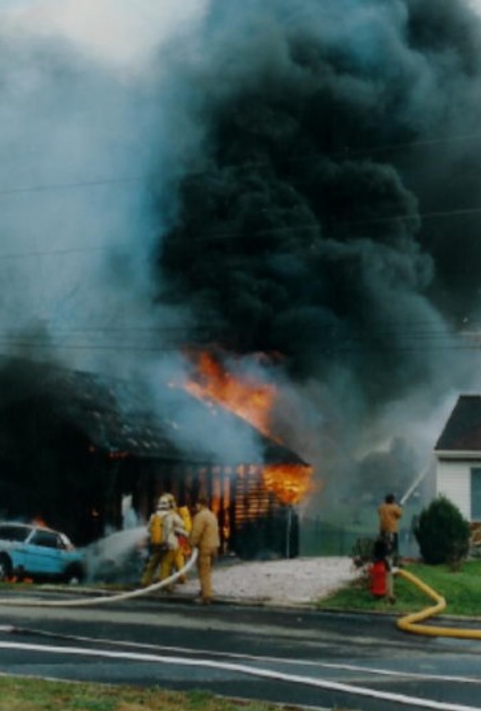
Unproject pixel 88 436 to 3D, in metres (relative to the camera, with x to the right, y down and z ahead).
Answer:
(-3.68, 1.95, 23.79)

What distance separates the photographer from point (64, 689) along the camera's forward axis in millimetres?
7701

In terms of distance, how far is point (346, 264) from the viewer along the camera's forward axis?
39.5 metres

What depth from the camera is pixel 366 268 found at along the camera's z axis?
39.8m

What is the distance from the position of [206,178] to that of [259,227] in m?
3.73

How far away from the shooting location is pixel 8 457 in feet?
82.2

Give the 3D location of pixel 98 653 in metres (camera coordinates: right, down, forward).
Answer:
(-1.40, 2.94, 9.77)

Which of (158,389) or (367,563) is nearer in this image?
(367,563)

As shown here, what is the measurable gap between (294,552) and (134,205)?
17.5 meters

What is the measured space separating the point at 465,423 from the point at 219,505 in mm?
7263

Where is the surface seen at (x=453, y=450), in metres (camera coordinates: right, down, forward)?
(5.66, 2.53, 26.23)

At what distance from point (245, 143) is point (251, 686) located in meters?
36.4

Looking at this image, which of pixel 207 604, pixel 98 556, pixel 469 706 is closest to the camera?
pixel 469 706

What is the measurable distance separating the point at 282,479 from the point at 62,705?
21329 mm

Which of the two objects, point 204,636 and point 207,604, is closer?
point 204,636

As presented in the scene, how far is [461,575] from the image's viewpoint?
19.7 meters

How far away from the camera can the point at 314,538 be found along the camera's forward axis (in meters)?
33.2

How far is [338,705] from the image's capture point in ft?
24.5

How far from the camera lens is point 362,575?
16.8 metres

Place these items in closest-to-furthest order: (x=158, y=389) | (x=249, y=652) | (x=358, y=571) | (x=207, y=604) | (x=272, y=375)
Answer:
(x=249, y=652), (x=207, y=604), (x=358, y=571), (x=158, y=389), (x=272, y=375)

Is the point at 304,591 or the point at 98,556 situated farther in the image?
the point at 98,556

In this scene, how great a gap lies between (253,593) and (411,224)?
30.1 metres

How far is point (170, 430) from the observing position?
2636cm
